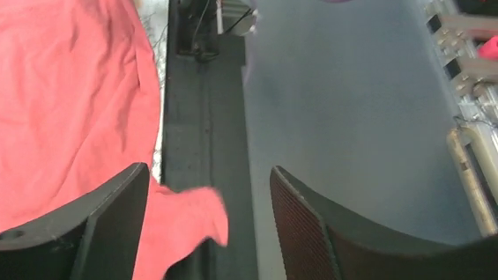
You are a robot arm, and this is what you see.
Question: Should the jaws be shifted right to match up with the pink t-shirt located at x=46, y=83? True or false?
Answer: False

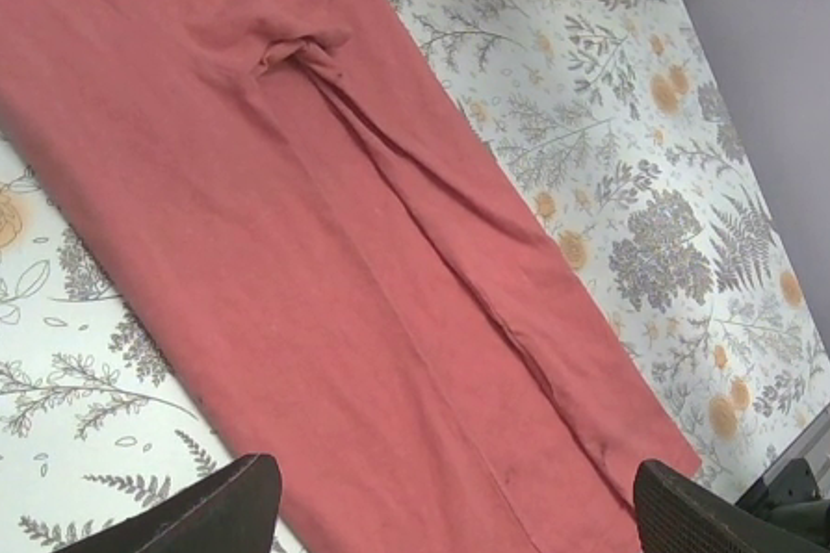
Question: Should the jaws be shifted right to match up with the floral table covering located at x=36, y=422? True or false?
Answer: False

